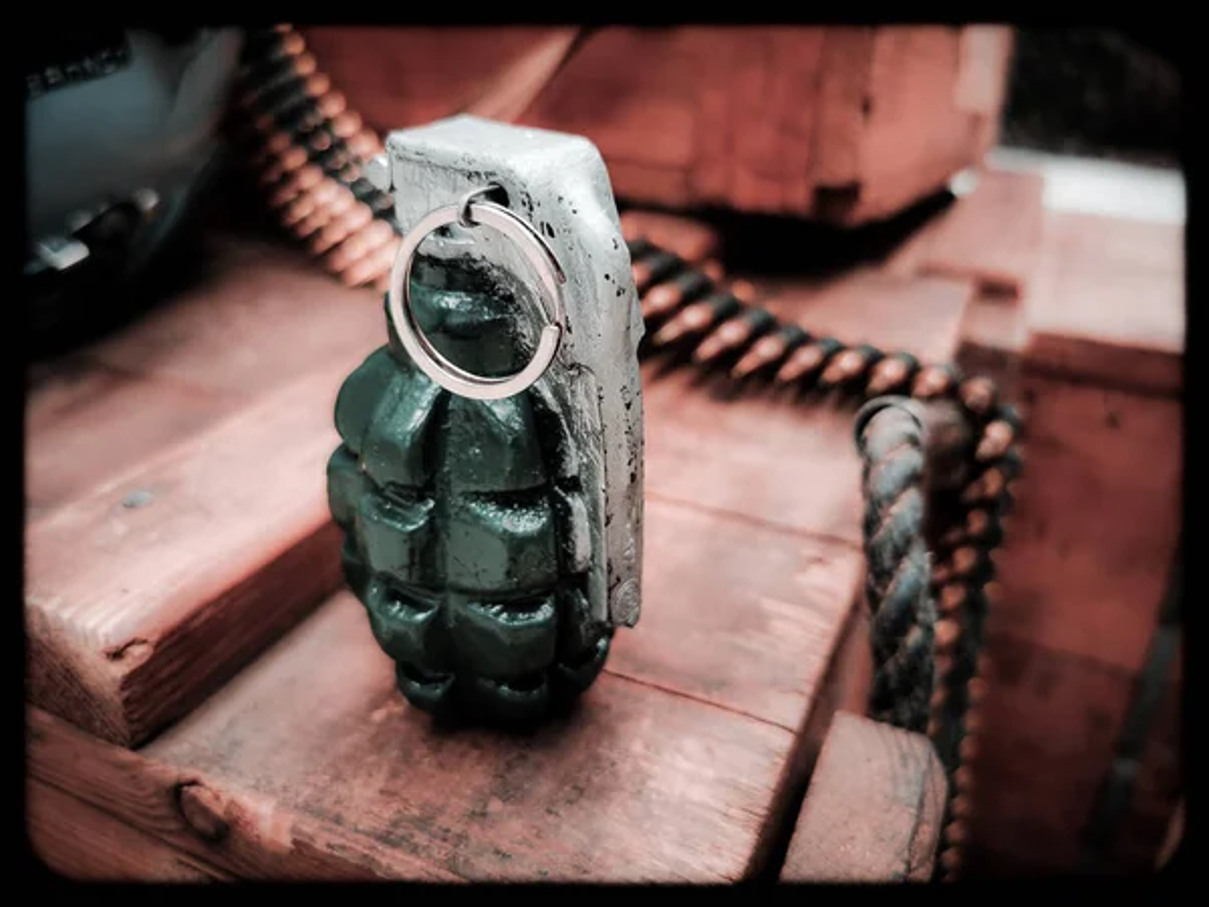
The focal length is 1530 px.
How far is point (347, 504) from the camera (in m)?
0.288
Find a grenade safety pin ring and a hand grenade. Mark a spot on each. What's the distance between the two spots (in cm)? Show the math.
Grenade safety pin ring: at (424, 343), depth ~ 26.4 cm
Hand grenade: at (492, 426), depth ~ 27.0 cm
Offset in the image plane ~ 1.8 cm
Depth offset = 27.0 - 26.4 = 0.6 cm
Distance = sqrt(offset in the image plane**2 + depth offset**2) = sqrt(1.8**2 + 0.6**2) = 1.9 cm
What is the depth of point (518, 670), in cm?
28.4
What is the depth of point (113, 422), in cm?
40.0
